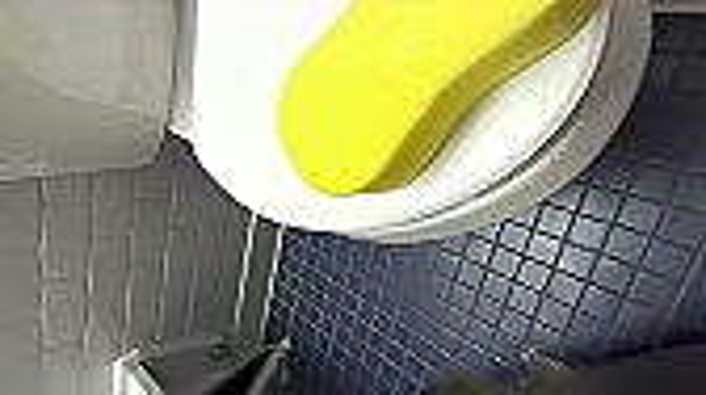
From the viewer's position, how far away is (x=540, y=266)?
65.9cm

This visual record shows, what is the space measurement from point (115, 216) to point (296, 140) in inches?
25.30

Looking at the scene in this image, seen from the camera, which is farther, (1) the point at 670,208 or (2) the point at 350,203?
(1) the point at 670,208

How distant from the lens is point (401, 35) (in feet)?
0.835

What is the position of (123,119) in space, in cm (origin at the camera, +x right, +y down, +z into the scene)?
(-29.0, -10.7, 48.4)

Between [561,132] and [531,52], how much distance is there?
0.059m

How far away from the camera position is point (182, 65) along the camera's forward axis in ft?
1.709

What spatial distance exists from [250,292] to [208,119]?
2.472 feet

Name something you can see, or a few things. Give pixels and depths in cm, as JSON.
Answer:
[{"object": "sponge", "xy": [422, 90], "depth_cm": 24.1}, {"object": "closed lid", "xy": [241, 107], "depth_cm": 43.1}]

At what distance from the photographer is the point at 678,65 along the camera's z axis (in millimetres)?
521

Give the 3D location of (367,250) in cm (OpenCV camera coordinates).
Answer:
(6.1, 12.2, 90.8)

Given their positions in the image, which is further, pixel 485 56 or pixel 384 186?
pixel 384 186

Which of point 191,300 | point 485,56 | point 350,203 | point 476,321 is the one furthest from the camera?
point 191,300

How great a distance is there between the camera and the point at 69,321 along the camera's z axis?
0.774m

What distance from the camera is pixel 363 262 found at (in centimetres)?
92.3

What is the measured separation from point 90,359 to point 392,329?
2.292ft

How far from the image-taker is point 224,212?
0.974 meters

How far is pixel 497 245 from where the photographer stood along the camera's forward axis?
2.317ft
